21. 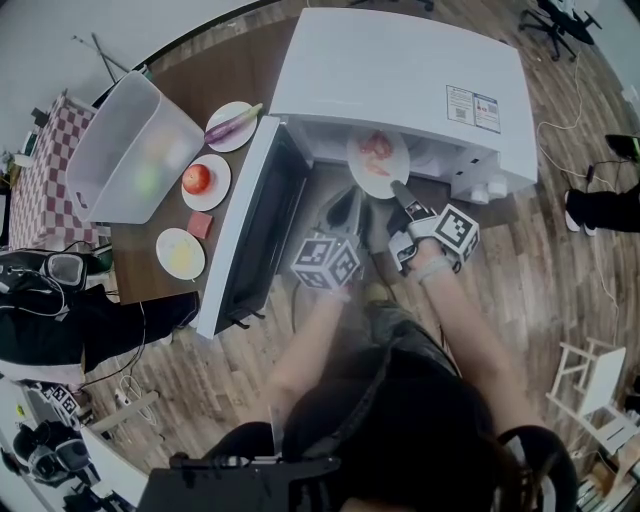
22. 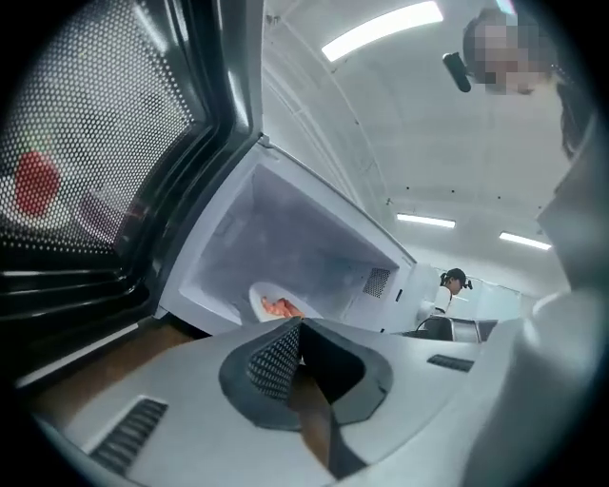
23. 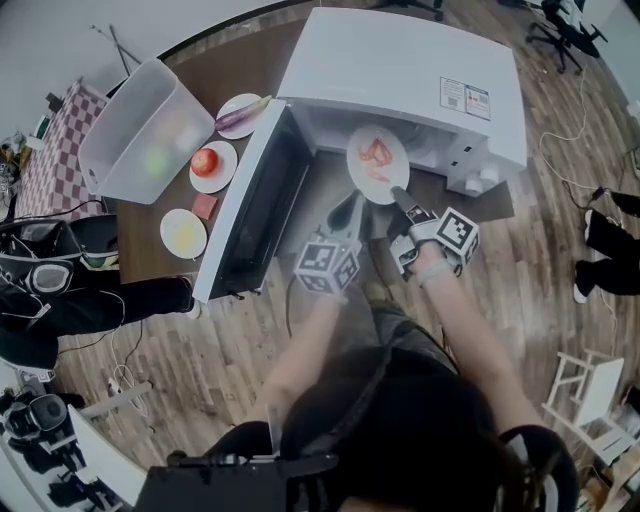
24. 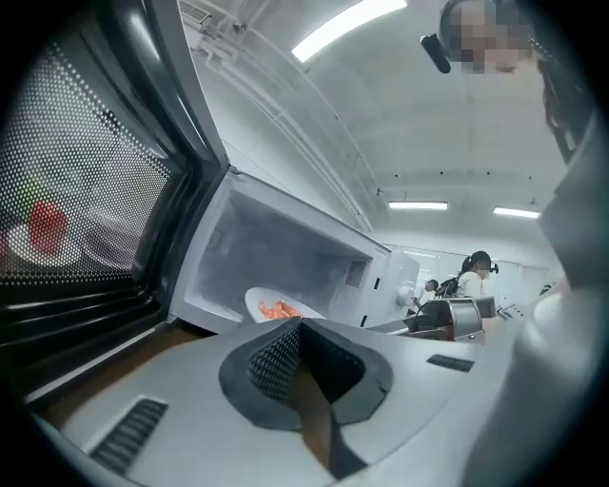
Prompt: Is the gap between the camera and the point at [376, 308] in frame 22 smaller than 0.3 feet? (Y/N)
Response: N.

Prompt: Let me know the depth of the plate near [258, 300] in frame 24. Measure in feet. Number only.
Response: 0.6

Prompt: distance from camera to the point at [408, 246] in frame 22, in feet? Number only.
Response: 11.2

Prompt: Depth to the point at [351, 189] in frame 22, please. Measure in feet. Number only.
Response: 8.9

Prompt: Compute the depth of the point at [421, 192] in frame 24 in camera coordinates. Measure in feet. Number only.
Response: 9.9

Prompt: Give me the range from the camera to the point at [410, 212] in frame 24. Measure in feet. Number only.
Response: 11.6

